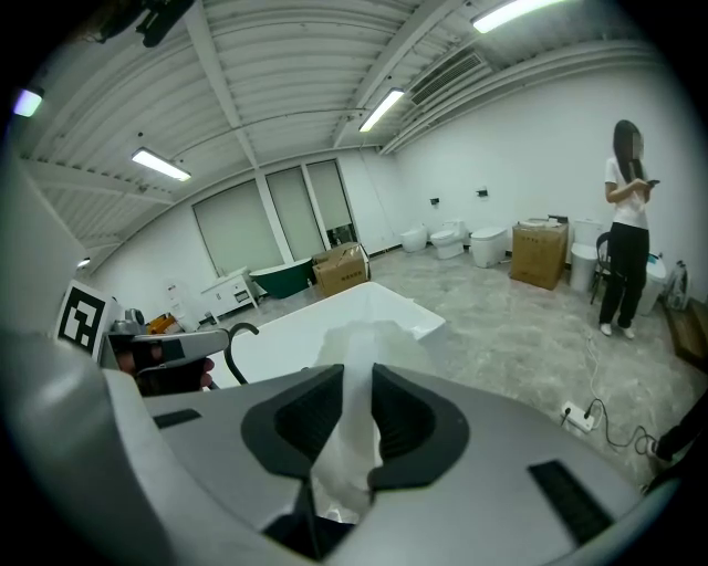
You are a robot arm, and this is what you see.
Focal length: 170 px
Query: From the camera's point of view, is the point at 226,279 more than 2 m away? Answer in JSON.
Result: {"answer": true}
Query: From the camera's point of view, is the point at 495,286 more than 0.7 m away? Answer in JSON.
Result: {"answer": true}
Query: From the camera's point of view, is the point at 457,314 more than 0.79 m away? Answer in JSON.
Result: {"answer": true}
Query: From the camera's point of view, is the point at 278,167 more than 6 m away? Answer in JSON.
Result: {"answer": false}
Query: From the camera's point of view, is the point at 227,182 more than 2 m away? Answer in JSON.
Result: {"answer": true}
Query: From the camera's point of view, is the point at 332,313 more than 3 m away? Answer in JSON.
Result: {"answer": false}
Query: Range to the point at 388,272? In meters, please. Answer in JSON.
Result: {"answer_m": 2.94}
